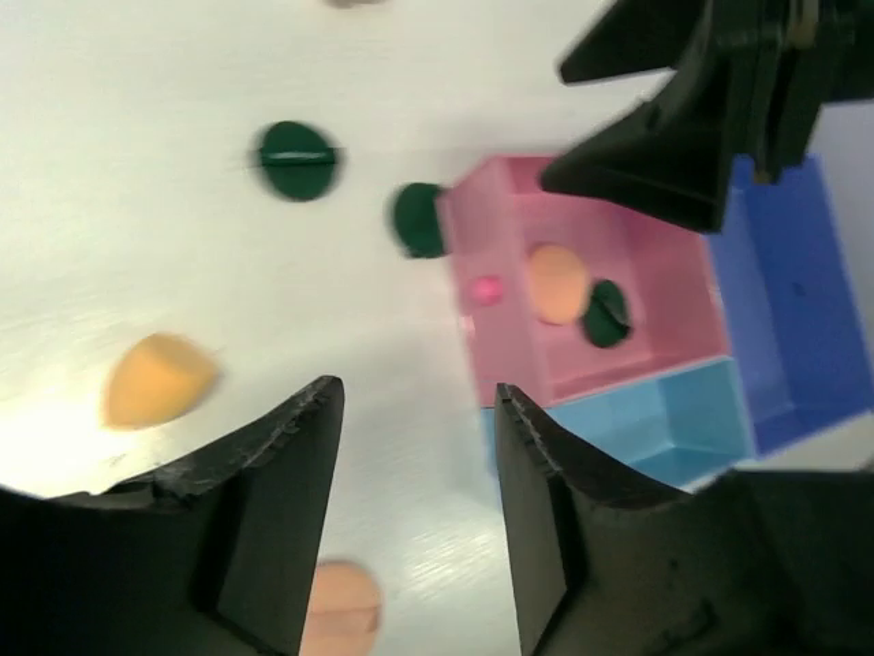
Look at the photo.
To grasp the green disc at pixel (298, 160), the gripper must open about two inches.
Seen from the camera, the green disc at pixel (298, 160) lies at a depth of thirteen inches.
